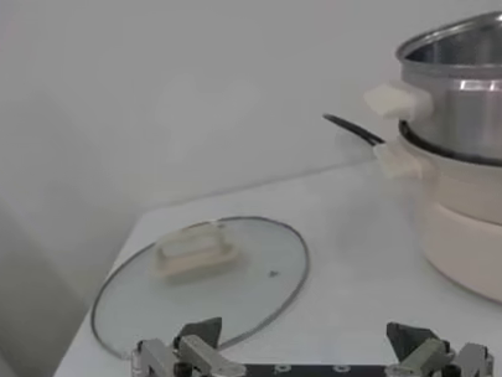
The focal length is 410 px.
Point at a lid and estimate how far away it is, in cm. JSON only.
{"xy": [224, 268], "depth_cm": 51.6}
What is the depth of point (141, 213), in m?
0.74
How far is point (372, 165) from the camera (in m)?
0.69
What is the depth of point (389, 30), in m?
0.61
